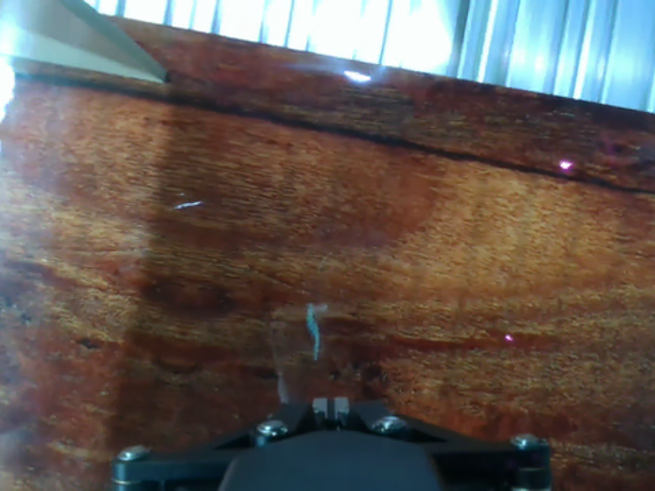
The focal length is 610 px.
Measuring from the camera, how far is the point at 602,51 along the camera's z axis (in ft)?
1.617

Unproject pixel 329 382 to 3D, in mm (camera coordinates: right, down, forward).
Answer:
(2, 112, 505)

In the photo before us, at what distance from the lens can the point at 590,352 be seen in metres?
0.497

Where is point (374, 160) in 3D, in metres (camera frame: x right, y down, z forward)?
(0.038, -0.069, 0.499)

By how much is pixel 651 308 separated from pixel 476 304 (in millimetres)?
140

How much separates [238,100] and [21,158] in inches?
7.20

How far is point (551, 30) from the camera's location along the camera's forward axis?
0.494 m

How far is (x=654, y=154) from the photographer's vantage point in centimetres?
49.2

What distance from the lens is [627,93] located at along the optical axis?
0.492m

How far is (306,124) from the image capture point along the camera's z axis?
50.1 cm

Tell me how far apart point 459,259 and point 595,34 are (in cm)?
21.2

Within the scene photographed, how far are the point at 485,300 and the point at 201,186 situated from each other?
24.9 centimetres

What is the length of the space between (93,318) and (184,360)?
82 mm

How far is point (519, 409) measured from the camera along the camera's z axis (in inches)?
19.68

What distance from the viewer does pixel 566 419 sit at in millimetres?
499

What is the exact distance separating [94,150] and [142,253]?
0.301 ft

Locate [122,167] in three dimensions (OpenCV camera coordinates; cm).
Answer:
(-16.7, -6.4, 50.7)

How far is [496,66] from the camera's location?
0.496 metres
